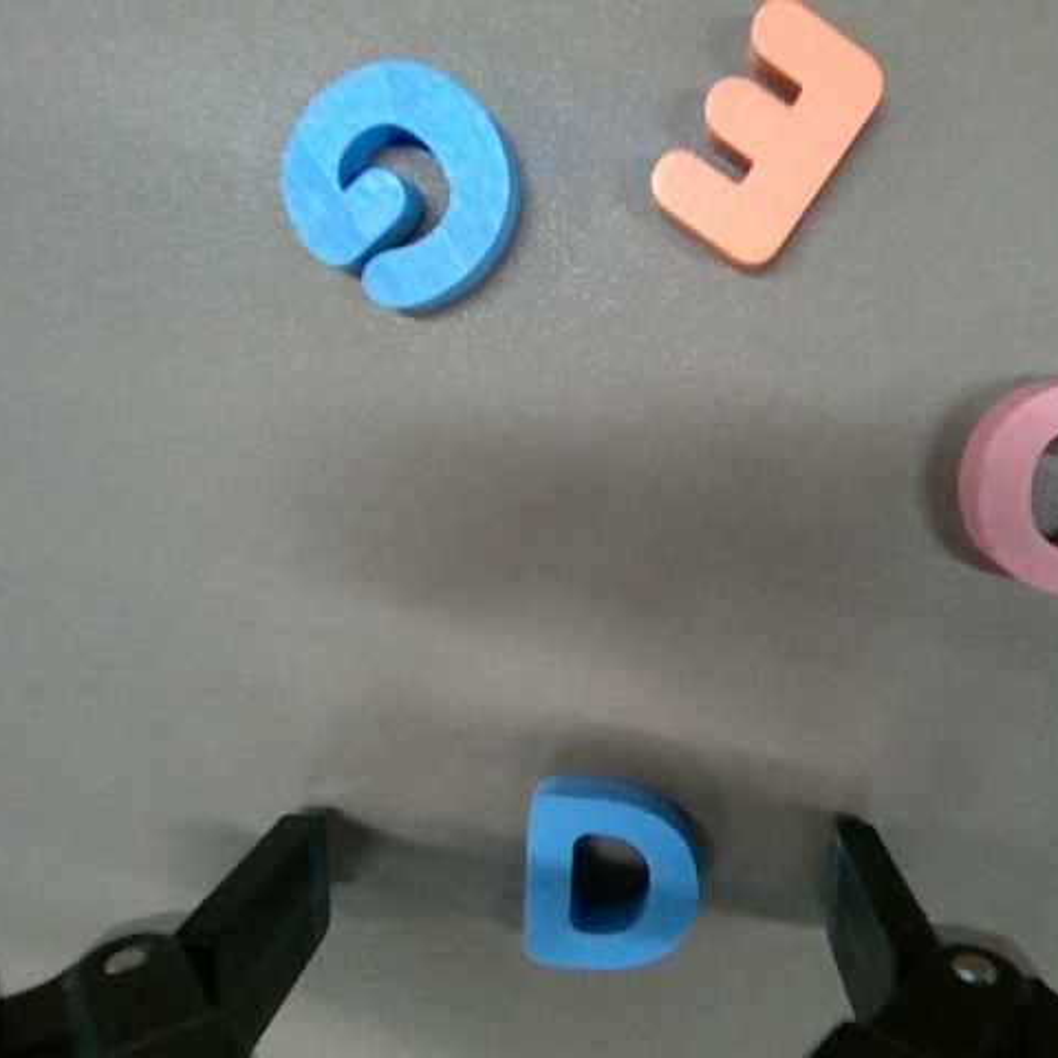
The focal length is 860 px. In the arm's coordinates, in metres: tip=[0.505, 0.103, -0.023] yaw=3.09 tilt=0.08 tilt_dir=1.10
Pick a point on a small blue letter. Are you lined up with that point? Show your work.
Small blue letter: at (353, 214)
Going straight down, the gripper lands at: (579, 861)
Error right in the image ≈ -0.026 m
Error up in the image ≈ 0.114 m
Image right, in the arm's axes = (cos(yaw), sin(yaw)) = (cos(3.09), sin(3.09)) = (-0.999, 0.052)
Image up, in the arm's axes = (-sin(yaw), cos(yaw)) = (-0.052, -0.999)
Move = error right · image right + error up · image up = -0.026 · (-0.999, 0.052) + 0.114 · (-0.052, -0.999) = (0.020, -0.115) m
Goal = tip + move = (0.505, 0.103) + (0.020, -0.115) = (0.525, -0.012) m
Distance to move = √(0.020² + (-0.115)²) = 0.117 m
Lined up (within 0.02 m)? 0.117 ≥ 0.02, so no
